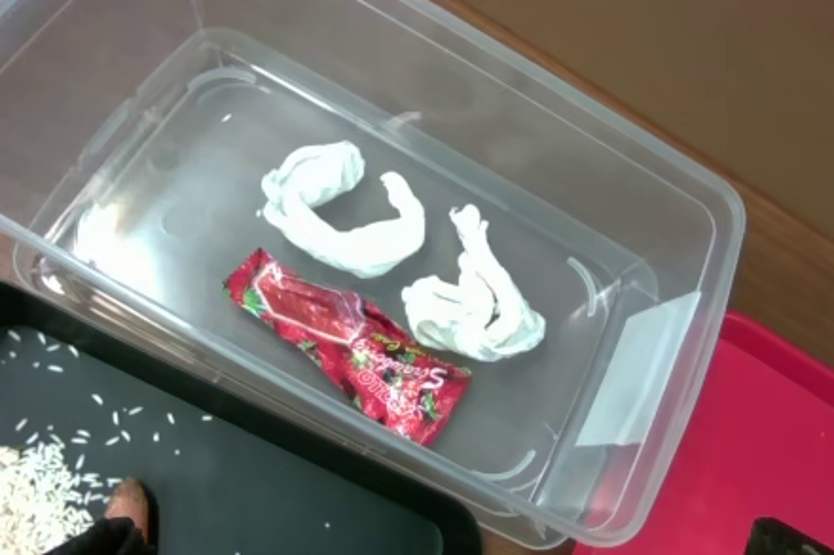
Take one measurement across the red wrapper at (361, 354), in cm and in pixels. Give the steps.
Physical size: about 13.6 cm
Edge pixels: (237, 267), (450, 416)
Apparent size = sqrt((450 - 237)^2 + (416 - 267)^2) = 260 px
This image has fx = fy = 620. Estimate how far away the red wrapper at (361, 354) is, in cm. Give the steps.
Distance from the camera = focal length * physical size / apparent size = 620 * 13.6 / 260 = 32.4 cm
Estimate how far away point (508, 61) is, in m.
0.291
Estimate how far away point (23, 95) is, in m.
0.265
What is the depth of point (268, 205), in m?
0.322
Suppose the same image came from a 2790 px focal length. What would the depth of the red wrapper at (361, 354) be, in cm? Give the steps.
Distance from the camera = focal length * physical size / apparent size = 2790 * 13.6 / 260 = 145.9 cm
